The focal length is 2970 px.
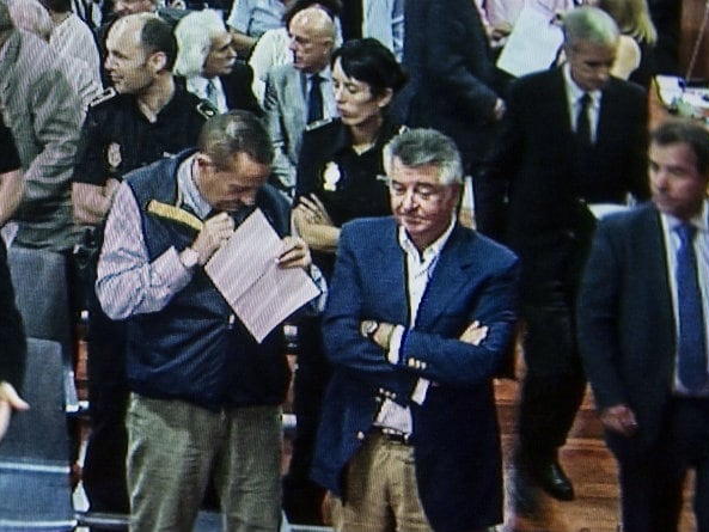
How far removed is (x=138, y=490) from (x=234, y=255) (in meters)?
0.74

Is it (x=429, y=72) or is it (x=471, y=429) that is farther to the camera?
(x=429, y=72)

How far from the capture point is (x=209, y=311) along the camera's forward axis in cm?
791

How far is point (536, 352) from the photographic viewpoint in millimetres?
9501

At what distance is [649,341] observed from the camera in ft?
25.8

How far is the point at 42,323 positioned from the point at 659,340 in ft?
6.75

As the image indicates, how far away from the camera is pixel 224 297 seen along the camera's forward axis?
25.8 feet

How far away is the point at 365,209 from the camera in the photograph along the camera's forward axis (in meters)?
8.91

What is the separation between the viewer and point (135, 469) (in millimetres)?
8077

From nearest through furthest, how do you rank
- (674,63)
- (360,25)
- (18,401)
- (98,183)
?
(18,401), (98,183), (360,25), (674,63)

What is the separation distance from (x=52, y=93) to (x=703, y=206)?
2.75 metres

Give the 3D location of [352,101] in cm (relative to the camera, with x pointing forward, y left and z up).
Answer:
(889, 1, 49)

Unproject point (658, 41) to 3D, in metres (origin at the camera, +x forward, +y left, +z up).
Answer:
(16.06, -1.64, 1.21)

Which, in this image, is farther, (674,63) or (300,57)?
(674,63)

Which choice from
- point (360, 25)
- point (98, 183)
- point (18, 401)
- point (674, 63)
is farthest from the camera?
point (674, 63)

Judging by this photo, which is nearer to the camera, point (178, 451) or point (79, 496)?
point (178, 451)

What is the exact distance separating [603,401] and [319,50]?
9.93 feet

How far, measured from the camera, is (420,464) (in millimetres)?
7634

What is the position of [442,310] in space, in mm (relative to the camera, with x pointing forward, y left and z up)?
(7710, -229, -115)

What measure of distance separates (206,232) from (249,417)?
576mm

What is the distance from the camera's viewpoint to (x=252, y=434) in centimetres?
807

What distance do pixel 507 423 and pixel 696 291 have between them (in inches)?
124

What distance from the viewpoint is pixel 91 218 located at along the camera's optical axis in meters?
9.23
